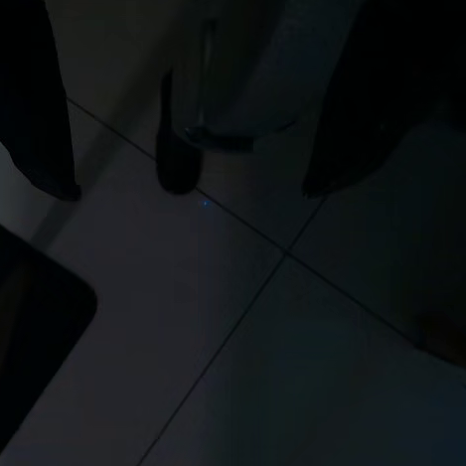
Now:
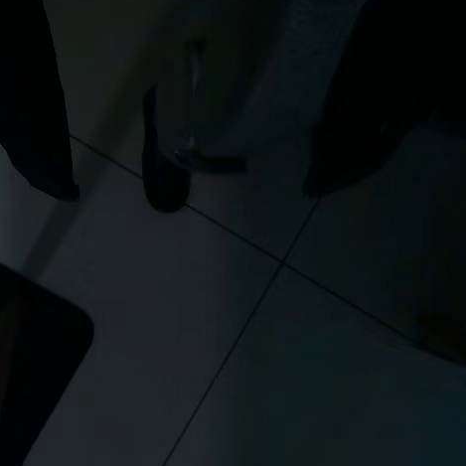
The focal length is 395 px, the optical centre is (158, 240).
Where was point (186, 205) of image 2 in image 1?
[196, 188]
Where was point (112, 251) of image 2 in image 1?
[120, 229]
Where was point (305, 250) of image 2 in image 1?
[310, 242]
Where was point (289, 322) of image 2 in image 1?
[289, 312]
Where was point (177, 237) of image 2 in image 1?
[185, 220]
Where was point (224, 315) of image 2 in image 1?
[225, 300]
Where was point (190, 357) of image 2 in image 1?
[189, 338]
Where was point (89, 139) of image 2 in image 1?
[106, 117]
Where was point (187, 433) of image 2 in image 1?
[180, 413]
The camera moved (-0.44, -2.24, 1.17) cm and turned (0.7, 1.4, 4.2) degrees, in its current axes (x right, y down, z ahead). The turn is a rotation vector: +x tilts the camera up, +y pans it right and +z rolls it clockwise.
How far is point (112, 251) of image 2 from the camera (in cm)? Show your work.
Match in image 1: (120, 229)
Lens distortion: small
Without the rotation = (120, 229) rotated by (-0.7, -1.4, -4.2) degrees = (110, 237)
Shift in y = 237 - 251 = -14 px
Pixels from centre = 237 - 240 = -3 px
Depth = (focal length * move down - pixels from centre * move ahead) / shift = (395 * (-2.24) - (-3) * 1.17) / (-14) = (-884.8 - (-3.51)) / (-14) = -881.29 / (-14) = 62.9 cm
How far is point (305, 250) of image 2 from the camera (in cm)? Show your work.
Match in image 1: (310, 242)
Lens distortion: small
Without the rotation = (310, 242) rotated by (-0.7, -1.4, -4.2) degrees = (299, 236)
Shift in y = 236 - 250 = -14 px
Pixels from centre = 236 - 240 = -4 px
Depth = (focal length * move down - pixels from centre * move ahead) / shift = (395 * (-2.24) - (-4) * 1.17) / (-14) = (-884.8 - (-4.68)) / (-14) = -880.12 / (-14) = 62.9 cm
